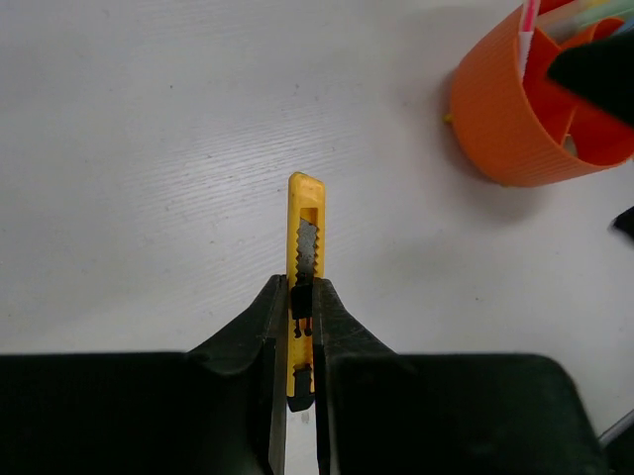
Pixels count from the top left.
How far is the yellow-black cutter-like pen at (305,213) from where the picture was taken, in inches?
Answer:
Somewhere near 6in.
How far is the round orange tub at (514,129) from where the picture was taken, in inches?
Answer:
Somewhere near 11in.
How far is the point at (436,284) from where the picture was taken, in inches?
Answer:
Somewhere near 13in.
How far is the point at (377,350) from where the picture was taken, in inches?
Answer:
Somewhere near 3in.
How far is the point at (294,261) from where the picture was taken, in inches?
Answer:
Somewhere near 6in.
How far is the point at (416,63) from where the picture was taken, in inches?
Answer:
Somewhere near 14in.
